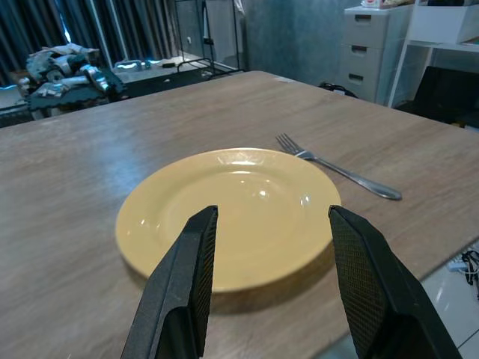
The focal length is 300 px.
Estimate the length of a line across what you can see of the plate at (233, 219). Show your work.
Actual size ≈ 19.2 cm
Endpoints: (117, 239), (340, 201)
Size in the image = √((340 - 117)² + (239 - 201)²) = 226 px
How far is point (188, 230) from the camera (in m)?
0.086
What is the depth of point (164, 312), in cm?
6.4
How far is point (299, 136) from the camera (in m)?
0.414
